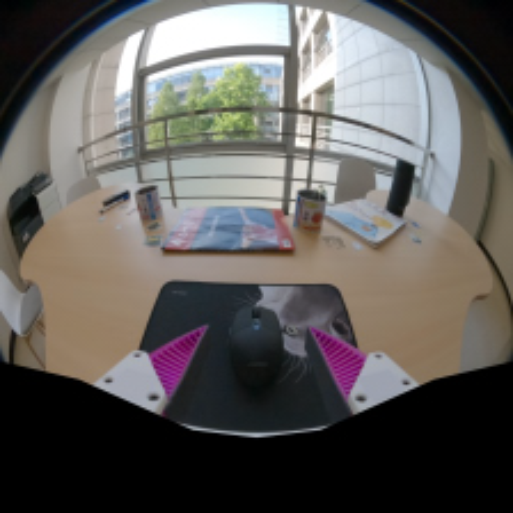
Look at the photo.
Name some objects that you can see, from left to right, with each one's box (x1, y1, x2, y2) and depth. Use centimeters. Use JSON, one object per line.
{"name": "colorful mug", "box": [135, 186, 163, 222], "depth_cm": 48.6}
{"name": "black mouse pad", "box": [140, 282, 357, 433], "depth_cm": 18.2}
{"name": "black computer mouse", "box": [229, 307, 284, 387], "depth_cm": 21.2}
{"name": "colorful mug", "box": [293, 190, 325, 231], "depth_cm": 43.6}
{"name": "white book", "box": [325, 199, 405, 247], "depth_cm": 50.8}
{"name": "white chair", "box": [334, 158, 376, 204], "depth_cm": 122.0}
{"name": "black cylindrical speaker", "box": [387, 160, 415, 218], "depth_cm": 50.7}

